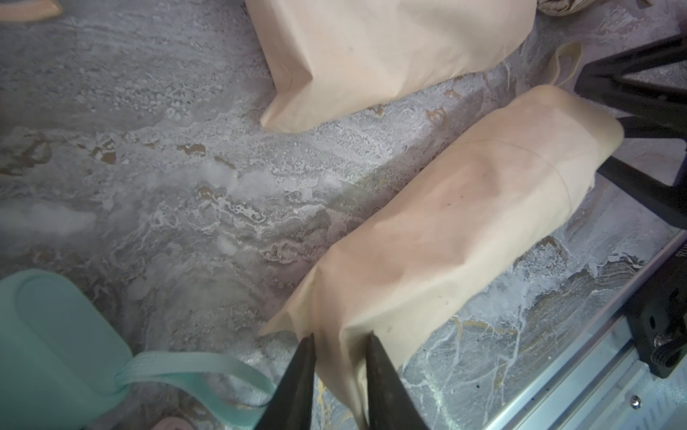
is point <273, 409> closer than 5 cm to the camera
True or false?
False
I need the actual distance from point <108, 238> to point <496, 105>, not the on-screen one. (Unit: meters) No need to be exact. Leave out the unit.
0.23
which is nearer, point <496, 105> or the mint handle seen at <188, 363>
mint handle seen at <188, 363>
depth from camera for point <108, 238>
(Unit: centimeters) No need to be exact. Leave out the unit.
11
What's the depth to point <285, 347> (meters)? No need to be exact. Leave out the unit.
0.13
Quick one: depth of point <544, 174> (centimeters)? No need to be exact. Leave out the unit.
10
